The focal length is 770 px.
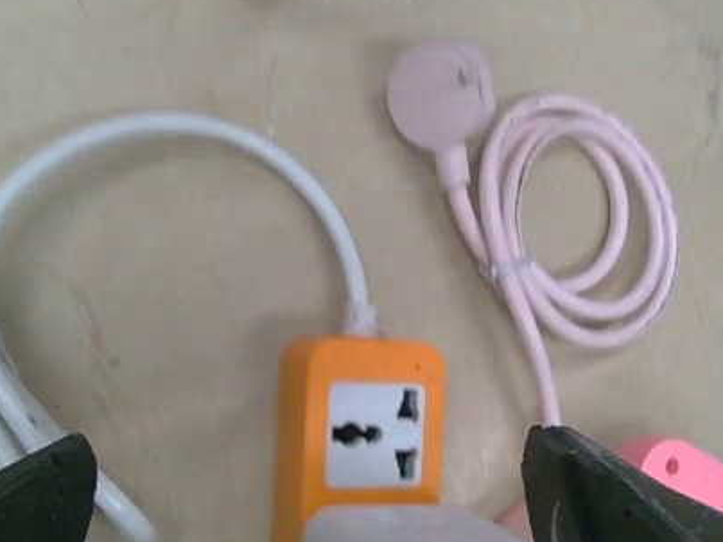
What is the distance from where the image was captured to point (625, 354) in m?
0.322

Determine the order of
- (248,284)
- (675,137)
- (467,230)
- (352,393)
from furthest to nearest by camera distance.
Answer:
(675,137) > (467,230) > (248,284) > (352,393)

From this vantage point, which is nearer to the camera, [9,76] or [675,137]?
[9,76]

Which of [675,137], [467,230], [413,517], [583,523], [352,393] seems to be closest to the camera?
[583,523]

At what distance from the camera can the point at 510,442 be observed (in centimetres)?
29.9

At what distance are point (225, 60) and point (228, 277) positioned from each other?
75 mm

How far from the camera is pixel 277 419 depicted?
0.877 feet

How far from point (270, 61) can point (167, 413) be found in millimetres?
127

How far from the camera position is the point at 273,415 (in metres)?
0.267

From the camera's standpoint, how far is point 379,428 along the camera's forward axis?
248mm

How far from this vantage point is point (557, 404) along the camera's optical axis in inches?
11.59

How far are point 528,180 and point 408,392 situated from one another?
109 mm

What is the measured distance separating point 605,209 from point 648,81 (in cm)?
6.1

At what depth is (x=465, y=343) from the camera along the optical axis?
0.970 feet

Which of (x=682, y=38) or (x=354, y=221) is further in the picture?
(x=682, y=38)

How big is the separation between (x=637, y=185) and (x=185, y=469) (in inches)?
8.46

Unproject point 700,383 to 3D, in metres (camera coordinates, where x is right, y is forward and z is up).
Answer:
(0.149, 0.334, -0.049)

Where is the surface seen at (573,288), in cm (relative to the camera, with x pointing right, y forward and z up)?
(8.4, 30.6, -0.7)

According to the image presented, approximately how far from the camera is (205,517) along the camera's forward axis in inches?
10.08

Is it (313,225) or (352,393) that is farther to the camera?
(313,225)

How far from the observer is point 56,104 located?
9.86 inches

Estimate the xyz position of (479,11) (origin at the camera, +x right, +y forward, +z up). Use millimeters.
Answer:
(47, 309, 102)
